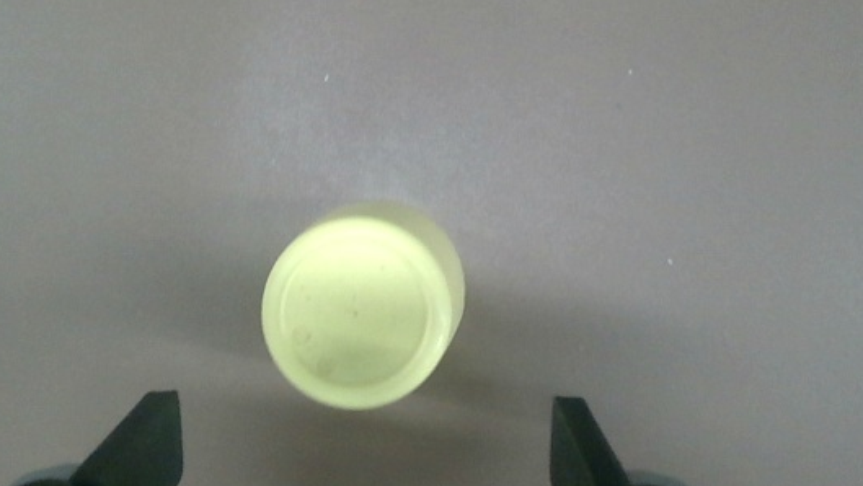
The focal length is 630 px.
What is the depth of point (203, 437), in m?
0.258
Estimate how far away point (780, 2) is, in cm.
27.2
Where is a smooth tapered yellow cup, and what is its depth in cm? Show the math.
Location: (364, 294)
Endpoints: (298, 238), (431, 371)
Size in pixels = √((431 − 298)² + (371 − 238)²) = 188 px
Physical size ≈ 5.4 cm
Distance from the camera = focal length × physical size / size in pixels = 630 × 5.4 / 188 = 18.1 cm
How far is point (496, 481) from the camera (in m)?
0.255
